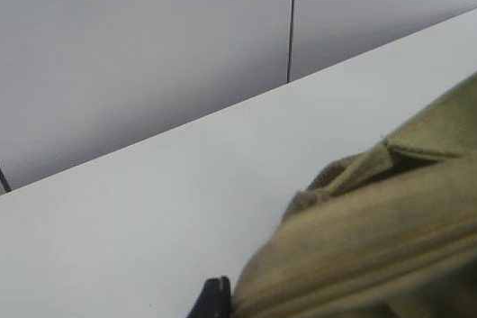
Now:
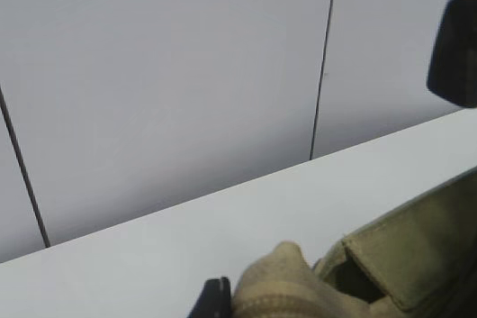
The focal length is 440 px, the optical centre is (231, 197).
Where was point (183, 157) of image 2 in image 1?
[148, 84]
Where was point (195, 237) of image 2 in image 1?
[167, 170]
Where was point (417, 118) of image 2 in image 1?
[404, 30]
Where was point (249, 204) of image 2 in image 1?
[224, 132]
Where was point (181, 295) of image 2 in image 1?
[153, 232]
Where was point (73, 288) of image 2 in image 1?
[34, 232]
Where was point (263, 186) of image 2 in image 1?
[239, 113]
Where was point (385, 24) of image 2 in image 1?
out of view
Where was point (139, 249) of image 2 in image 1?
[105, 186]
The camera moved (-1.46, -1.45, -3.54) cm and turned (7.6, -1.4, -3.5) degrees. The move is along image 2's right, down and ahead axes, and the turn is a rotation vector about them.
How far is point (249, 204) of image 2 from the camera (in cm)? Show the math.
Match in image 1: (224, 132)
Lens distortion: small
With the camera's turn undone = (224, 132) rotated by (-7.6, 1.4, 3.5) degrees = (237, 191)
Disparity in y = 191 − 204 = -13 px
Pixels from centre = 191 − 197 = -6 px
Depth = (focal length × move down − pixels from centre × move ahead) / disparity = (440 × (-1.45) − (-6) × (-3.54)) / (-13) = (-638 − 21.24) / (-13) = -659.24 / (-13) = 50.7 cm
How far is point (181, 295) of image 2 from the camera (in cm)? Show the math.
Match in image 1: (153, 232)
Lens distortion: small
With the camera's turn undone = (153, 232) rotated by (-7.6, 1.4, 3.5) degrees = (159, 287)
Disparity in x = 159 − 181 = -22 px
Pixels from centre = 159 − 231 = -72 px
Depth = (focal length × move right − pixels from centre × move ahead) / disparity = (440 × (-1.46) − (-72) × (-3.54)) / (-22) = (-642.4 − 254.88) / (-22) = -897.28 / (-22) = 40.8 cm
